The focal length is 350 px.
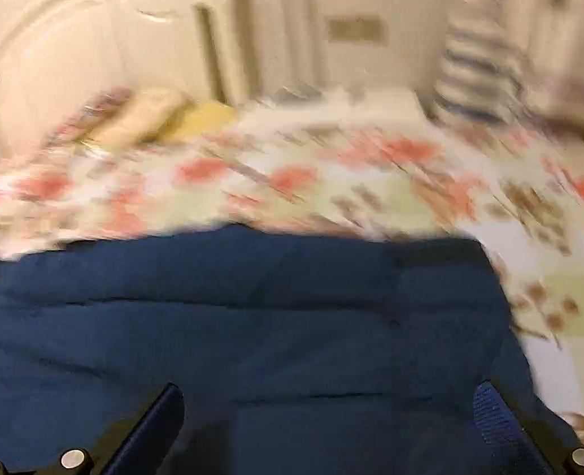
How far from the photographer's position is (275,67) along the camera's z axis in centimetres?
108.6

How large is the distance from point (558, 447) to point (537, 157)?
0.40 metres

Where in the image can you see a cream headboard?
(62, 43)

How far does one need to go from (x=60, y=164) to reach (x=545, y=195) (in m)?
0.71

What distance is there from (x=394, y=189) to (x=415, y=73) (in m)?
0.90

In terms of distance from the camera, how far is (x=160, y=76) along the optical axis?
1126mm

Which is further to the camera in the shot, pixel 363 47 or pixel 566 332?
pixel 363 47

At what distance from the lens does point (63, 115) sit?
1274mm

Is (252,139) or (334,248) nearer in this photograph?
(334,248)

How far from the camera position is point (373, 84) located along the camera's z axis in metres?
1.06

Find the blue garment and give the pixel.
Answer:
[215,320]

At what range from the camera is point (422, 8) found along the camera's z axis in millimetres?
859

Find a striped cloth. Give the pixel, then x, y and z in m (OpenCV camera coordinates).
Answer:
[480,72], at (0.415, -0.400, 0.661)

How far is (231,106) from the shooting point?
3.671ft

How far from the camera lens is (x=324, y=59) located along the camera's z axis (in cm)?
104.4

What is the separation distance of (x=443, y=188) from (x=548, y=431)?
10.88 inches

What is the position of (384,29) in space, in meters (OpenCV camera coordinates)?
(0.264, -0.667, 0.937)

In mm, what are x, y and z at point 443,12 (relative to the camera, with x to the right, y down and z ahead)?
(431, -719, 850)

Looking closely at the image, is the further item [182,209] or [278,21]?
[278,21]

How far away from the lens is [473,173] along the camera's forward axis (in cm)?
32.3
